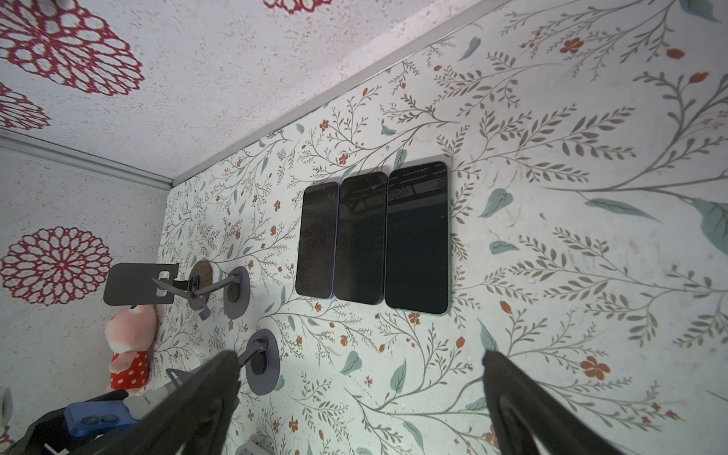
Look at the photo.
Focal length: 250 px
[request] fingertips to the left of the blue-edged phone seen at [317, 242]?
[reply] No
[request] Would the black phone seen at [362, 200] come within reach after the fingertips travel 16 cm straight toward it?
[reply] No
[request] Would a 15 cm forward shift leave the gripper's fingertips beyond the blue-edged phone seen at [317, 242]?
[reply] No
